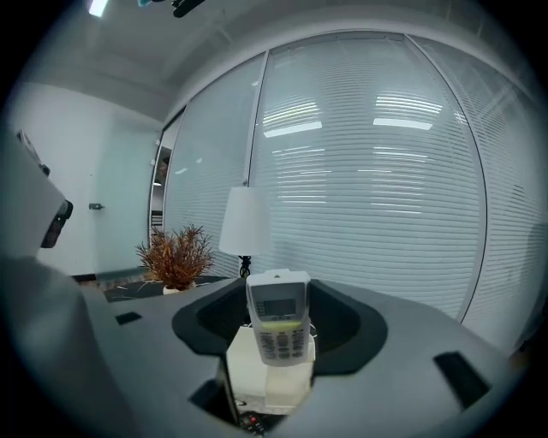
Input: farther from camera: the spot at pixel (213, 174) than the spot at pixel (320, 251)? (yes/no)
Output: yes
Input: What depth would a depth sensor at the camera report for the spot at pixel (217, 255)? No need to be exact. Write numbers in words.
Output: six hundred seventy-seven millimetres
Input: Who's farther from the camera here, the white remote control at (276, 318) or the spot at pixel (333, 317)?
Output: the white remote control at (276, 318)
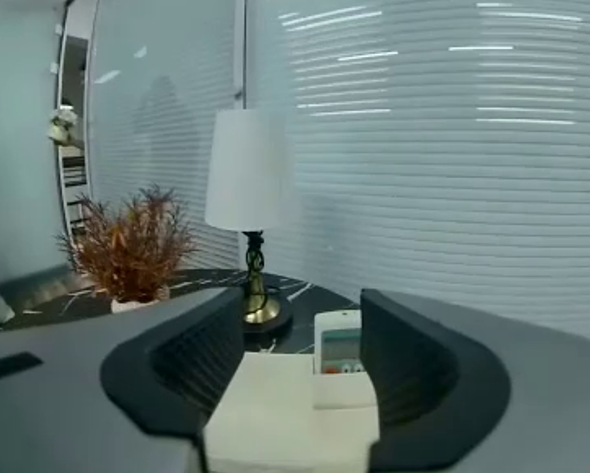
Input: farther from camera: the spot at pixel (100, 157) than the remote control at (338, 343)? (yes/no)
Output: yes
Input: What depth would a depth sensor at the camera report for the spot at pixel (377, 224)? No need to be exact. Write numbers in words.
Output: four hundred eighty-six millimetres
Input: Who's farther from the camera here, the spot at pixel (334, 317) or the spot at pixel (137, 79)?
Output: the spot at pixel (137, 79)
